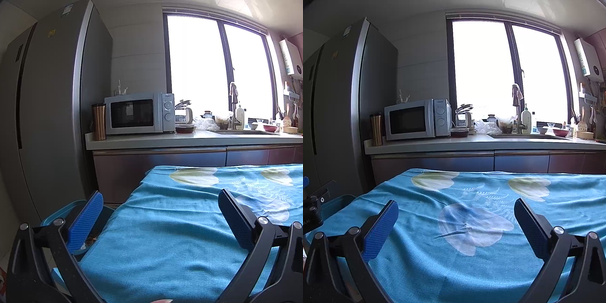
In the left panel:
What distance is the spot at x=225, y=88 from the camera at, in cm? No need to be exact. 125 centimeters
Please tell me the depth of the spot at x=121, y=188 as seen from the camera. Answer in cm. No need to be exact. 77 centimeters
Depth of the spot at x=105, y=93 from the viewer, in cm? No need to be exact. 104 centimeters
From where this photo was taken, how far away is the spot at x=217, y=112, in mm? 1155 millimeters
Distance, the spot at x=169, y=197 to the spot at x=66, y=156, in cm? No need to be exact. 58 centimeters
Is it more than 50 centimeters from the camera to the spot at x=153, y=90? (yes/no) yes
